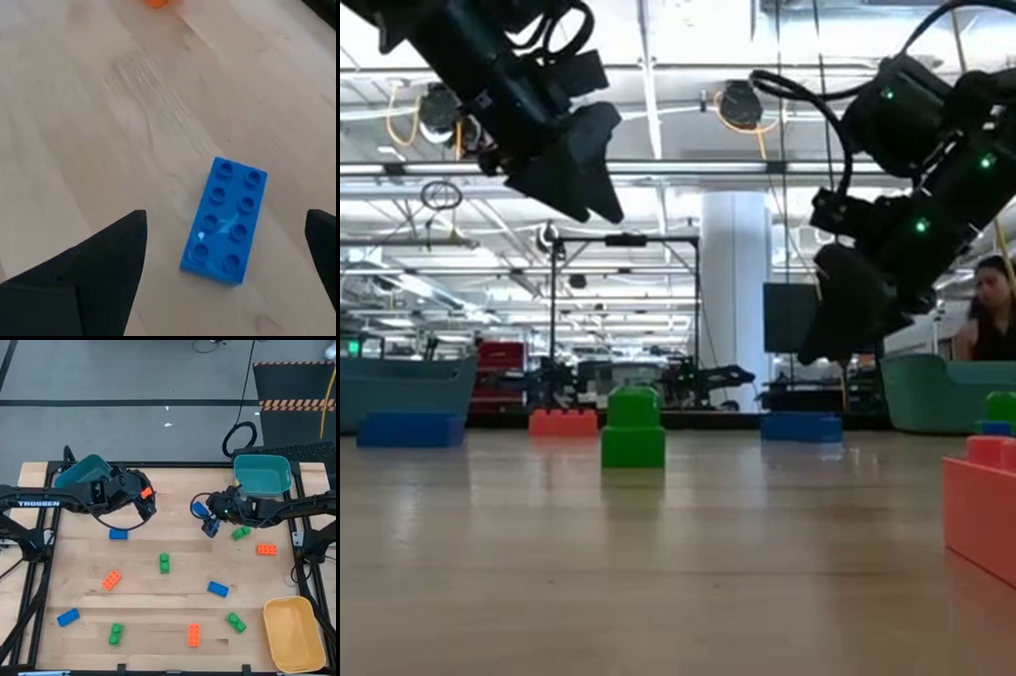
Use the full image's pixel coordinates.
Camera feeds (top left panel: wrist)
the blue block at pixel 224,219 width, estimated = 3.1 centimeters.
the blue block at pixel 224,219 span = 6.4 centimeters.
distance from camera to the blue block at pixel 224,219 = 15.7 centimeters.
